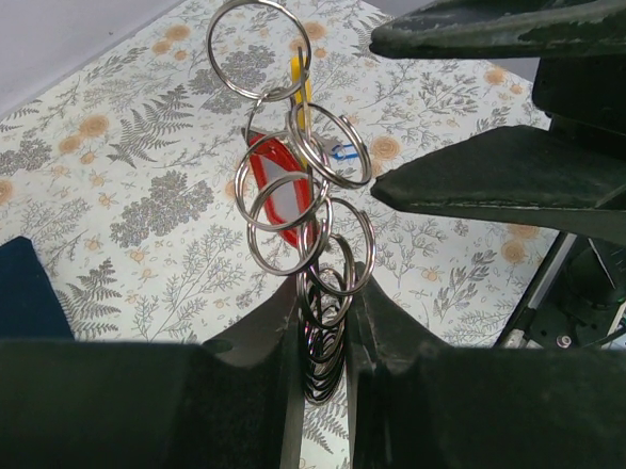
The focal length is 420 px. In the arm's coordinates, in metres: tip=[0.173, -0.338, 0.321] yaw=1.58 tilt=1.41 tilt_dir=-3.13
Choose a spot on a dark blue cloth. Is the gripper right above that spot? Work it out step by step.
Dark blue cloth: at (28, 311)
Spot straight below the gripper: (323, 393)
Error right in the picture ≈ -0.312 m
Error up in the picture ≈ 0.075 m
Picture right, in the arm's axes = (cos(yaw), sin(yaw)) = (cos(1.58), sin(1.58)) = (-0.009, 1.000)
Picture up, in the arm's axes = (-sin(yaw), cos(yaw)) = (-1.000, -0.009)
Move = error right · picture right + error up · picture up = -0.312 · (-0.009, 1.000) + 0.075 · (-1.000, -0.009) = (-0.072, -0.313) m
New position = tip + move = (0.173, -0.338) + (-0.072, -0.313) = (0.101, -0.651) m
Distance to move = √((-0.072)² + (-0.313)²) = 0.321 m
Lined up (within 0.02 m)? 0.321 ≥ 0.02, so no
